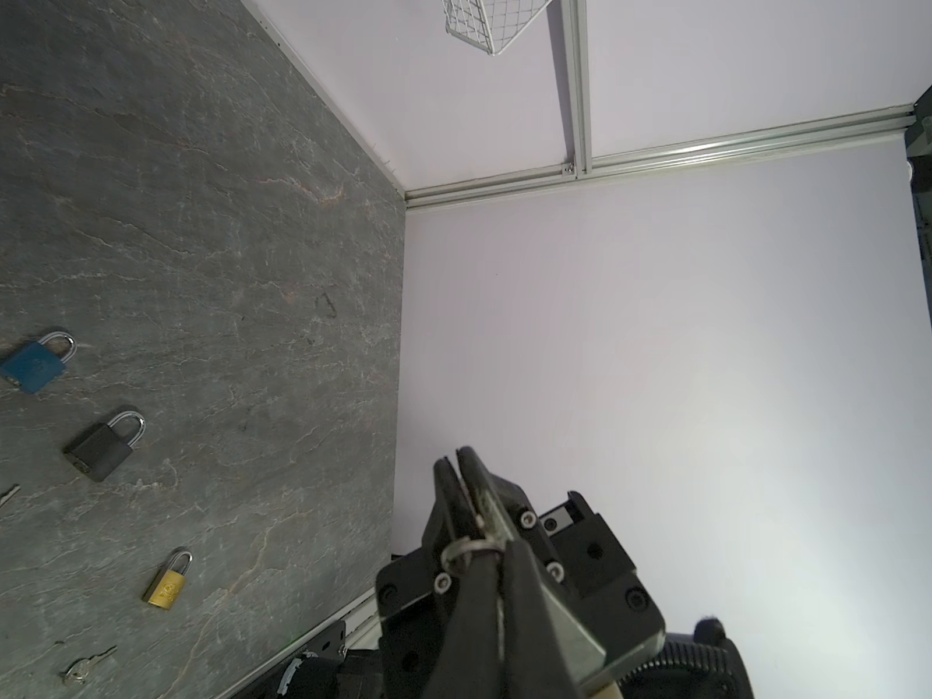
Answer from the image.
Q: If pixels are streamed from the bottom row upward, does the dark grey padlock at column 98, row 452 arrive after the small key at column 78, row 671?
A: Yes.
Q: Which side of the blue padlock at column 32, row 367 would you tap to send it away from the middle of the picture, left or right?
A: Right.
